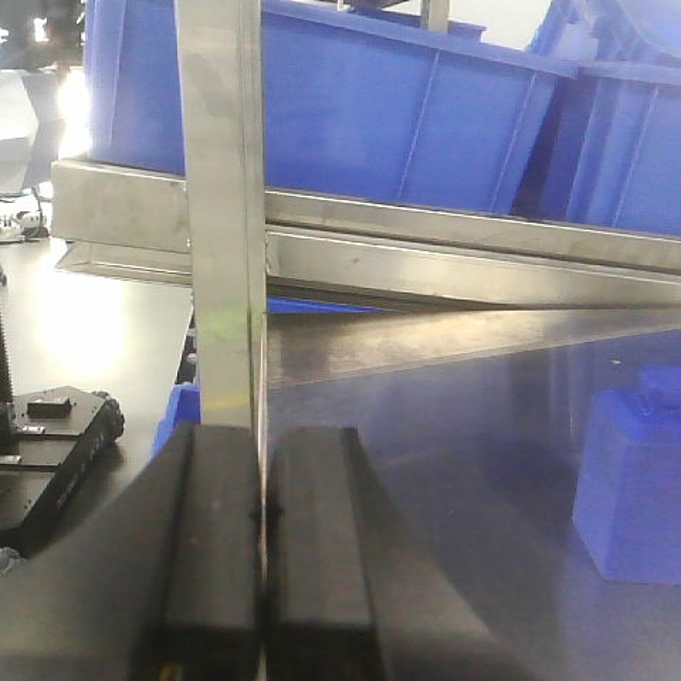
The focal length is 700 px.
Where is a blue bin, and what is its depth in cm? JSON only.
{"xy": [633, 163], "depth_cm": 65.9}
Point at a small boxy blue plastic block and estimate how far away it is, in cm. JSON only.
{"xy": [646, 502], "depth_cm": 28.1}
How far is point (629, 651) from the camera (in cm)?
26.0
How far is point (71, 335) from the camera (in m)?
2.616
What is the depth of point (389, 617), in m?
0.068
